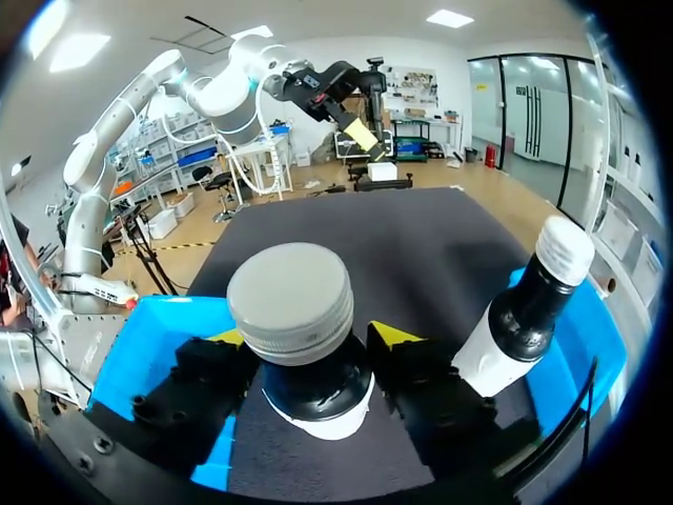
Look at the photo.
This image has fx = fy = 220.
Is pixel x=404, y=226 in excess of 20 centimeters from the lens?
Yep.
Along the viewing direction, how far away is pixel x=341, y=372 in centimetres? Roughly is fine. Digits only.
8
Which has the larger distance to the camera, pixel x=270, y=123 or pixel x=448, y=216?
pixel x=270, y=123
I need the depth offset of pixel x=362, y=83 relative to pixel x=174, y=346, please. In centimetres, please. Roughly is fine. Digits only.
165
